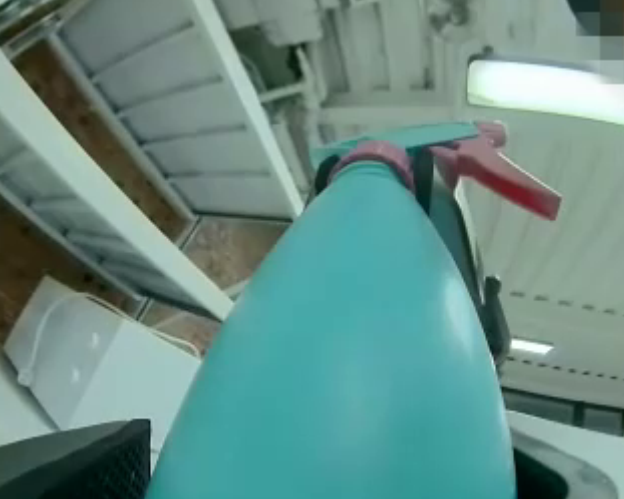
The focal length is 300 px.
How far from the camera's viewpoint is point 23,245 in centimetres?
76.3

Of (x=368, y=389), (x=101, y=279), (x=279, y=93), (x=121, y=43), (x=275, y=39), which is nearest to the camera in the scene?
(x=368, y=389)

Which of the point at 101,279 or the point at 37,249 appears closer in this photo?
the point at 37,249

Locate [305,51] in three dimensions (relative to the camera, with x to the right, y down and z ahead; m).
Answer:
(-0.025, -0.955, 1.331)

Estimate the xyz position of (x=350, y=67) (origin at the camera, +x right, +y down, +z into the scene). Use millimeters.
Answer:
(216, -1029, 1582)

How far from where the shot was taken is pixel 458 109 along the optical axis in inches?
53.55

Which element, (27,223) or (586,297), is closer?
(27,223)

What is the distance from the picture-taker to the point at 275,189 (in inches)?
38.74

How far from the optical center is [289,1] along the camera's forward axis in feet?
3.554

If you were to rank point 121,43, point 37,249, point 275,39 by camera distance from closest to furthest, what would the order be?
point 121,43, point 37,249, point 275,39

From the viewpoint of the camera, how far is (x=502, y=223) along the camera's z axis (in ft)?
6.647

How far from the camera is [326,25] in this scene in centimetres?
141.4

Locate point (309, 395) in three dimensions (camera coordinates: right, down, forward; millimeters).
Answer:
(0, 31, 59)

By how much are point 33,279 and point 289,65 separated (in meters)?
1.419

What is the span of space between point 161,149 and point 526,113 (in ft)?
4.830

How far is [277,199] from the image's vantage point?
103.5 centimetres

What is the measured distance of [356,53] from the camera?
4.927ft

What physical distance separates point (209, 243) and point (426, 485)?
1659 millimetres

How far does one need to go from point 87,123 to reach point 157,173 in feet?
1.087

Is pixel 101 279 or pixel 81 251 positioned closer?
pixel 81 251

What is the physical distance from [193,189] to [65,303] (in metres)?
0.727

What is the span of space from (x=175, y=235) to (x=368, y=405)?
1449 mm

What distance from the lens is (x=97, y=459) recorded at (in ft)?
0.192
